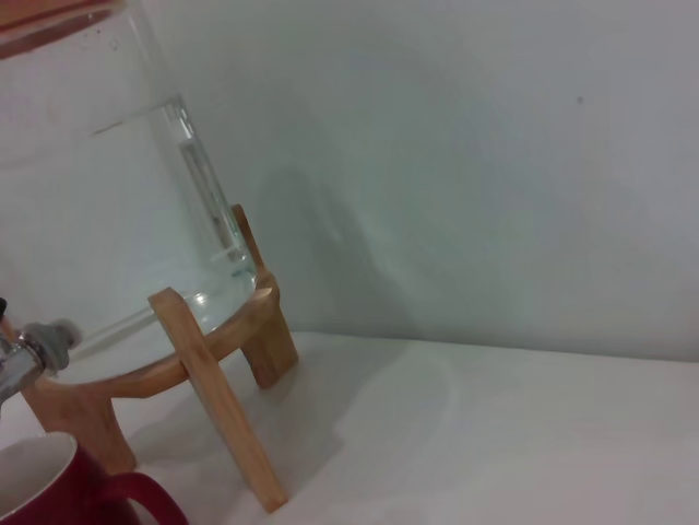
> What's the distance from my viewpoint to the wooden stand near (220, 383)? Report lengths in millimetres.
Approximately 364 millimetres.
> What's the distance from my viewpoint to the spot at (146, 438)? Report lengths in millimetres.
Approximately 530 millimetres.
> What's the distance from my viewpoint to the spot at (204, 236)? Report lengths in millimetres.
Approximately 391 millimetres.
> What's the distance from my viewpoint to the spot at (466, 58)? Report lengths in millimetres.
Approximately 393 millimetres.
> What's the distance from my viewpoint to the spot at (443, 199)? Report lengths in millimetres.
Approximately 451 millimetres.
